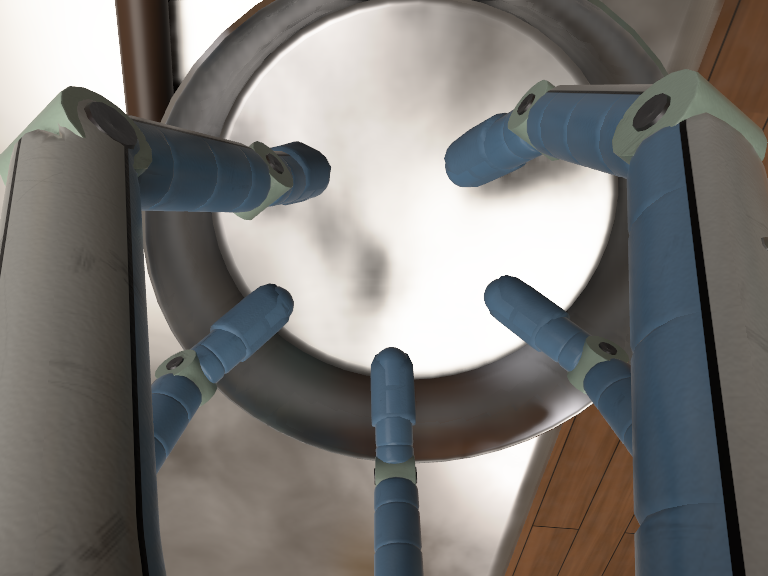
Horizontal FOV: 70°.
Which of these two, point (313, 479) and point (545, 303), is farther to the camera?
point (313, 479)

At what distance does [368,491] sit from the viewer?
30.0 cm

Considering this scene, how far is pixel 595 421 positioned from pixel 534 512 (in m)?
0.365

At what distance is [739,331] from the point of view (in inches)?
1.88

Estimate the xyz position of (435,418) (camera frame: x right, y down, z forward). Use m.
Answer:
(0.022, 0.057, 0.238)

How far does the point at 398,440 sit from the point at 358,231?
0.086m

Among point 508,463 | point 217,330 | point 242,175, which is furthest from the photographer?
point 508,463

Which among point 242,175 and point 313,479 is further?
point 313,479

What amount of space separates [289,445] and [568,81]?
0.694ft

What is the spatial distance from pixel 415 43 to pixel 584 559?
1.858 metres

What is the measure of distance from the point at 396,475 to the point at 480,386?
8.5 centimetres

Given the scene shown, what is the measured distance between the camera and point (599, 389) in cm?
14.4

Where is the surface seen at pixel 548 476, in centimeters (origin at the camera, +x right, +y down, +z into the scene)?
(45.1, 51.7, 150.2)

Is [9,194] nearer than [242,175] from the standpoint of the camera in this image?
Yes

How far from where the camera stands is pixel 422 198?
214mm

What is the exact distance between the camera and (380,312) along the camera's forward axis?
0.240 meters

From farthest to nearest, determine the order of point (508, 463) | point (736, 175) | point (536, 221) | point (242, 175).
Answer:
point (508, 463) → point (536, 221) → point (242, 175) → point (736, 175)

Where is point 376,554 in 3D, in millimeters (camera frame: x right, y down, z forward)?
(-2, 75, 155)

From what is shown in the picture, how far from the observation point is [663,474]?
45mm

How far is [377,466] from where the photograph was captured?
0.565ft

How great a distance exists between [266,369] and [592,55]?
0.541 feet

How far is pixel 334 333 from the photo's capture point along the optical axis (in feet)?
0.804

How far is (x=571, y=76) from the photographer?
7.56 inches
